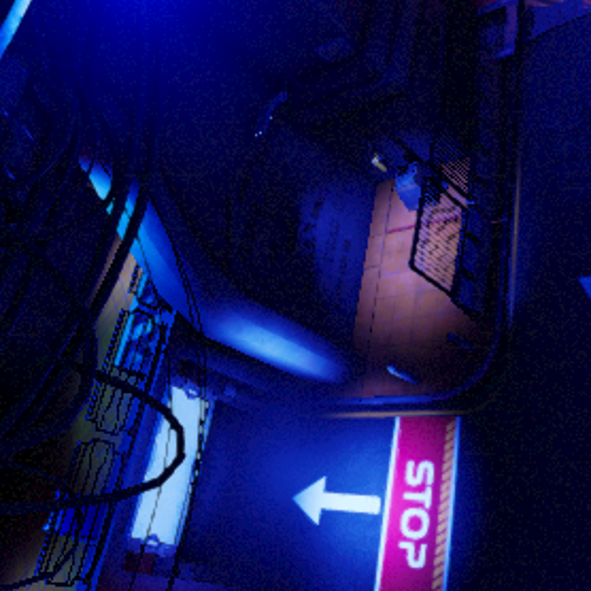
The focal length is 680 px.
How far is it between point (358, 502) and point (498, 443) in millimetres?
4019

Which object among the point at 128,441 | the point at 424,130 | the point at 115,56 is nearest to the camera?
the point at 115,56

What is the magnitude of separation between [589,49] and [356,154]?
23.1 feet

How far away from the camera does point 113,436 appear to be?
17450mm

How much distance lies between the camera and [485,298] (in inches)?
646

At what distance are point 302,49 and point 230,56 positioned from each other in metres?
1.93

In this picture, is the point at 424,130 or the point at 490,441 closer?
the point at 490,441

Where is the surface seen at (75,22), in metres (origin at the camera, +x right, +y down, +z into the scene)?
(-3.49, -4.42, 10.86)

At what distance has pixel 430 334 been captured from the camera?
17203 millimetres

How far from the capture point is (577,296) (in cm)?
1489

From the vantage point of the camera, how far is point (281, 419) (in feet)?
64.5

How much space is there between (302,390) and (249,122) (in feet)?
25.0

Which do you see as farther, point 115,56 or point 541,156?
point 541,156

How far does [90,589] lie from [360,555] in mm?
5897

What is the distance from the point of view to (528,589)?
1347 cm

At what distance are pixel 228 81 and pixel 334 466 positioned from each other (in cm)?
1023

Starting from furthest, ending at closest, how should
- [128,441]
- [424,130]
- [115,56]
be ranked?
1. [424,130]
2. [128,441]
3. [115,56]

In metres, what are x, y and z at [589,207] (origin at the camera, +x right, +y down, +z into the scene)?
(7.02, -2.13, 15.46)

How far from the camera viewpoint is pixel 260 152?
17.5 metres

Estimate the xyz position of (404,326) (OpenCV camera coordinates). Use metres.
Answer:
(2.95, 0.74, 17.91)

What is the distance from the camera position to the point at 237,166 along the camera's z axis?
16827 mm

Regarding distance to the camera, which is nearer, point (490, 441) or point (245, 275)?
point (490, 441)

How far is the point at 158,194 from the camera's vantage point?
14710 millimetres
